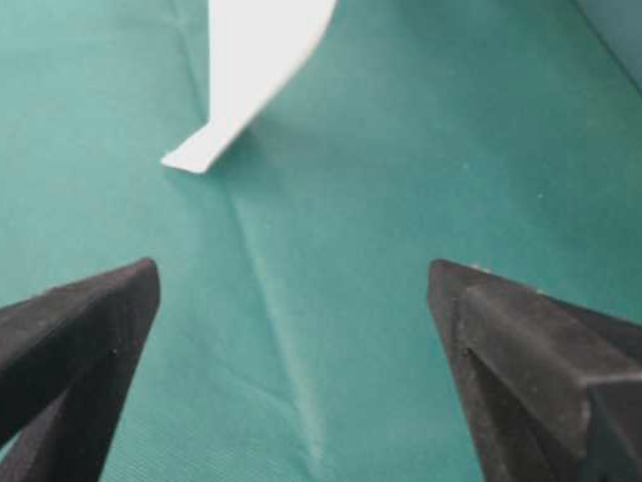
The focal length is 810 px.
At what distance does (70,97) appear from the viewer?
0.358m

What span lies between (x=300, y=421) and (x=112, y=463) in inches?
2.52

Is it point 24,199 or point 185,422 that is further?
point 24,199

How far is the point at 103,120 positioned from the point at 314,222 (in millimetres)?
105

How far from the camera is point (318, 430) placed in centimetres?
27.6

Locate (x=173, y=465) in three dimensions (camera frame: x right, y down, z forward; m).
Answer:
(-0.048, 0.073, 0.264)

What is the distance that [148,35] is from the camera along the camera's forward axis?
0.387 metres

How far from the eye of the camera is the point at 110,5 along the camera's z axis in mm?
398

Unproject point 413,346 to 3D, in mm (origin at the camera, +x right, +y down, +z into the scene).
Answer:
(34, 39, 300)

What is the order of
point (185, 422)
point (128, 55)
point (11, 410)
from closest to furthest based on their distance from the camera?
point (11, 410) < point (185, 422) < point (128, 55)

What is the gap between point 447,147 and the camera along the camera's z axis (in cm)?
36.3

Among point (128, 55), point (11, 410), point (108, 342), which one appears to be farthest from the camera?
point (128, 55)

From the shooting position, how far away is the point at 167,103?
0.362 metres

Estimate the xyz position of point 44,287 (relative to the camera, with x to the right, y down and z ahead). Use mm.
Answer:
(-102, 17, 298)

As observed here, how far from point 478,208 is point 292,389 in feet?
0.384

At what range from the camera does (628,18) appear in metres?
0.415

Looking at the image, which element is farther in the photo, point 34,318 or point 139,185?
point 139,185

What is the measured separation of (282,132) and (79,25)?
0.381 ft

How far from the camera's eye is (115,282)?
0.131 metres

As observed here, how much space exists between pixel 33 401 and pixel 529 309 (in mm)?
65

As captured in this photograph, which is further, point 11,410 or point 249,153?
point 249,153

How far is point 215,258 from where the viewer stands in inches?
12.36

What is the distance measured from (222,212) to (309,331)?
6.4cm
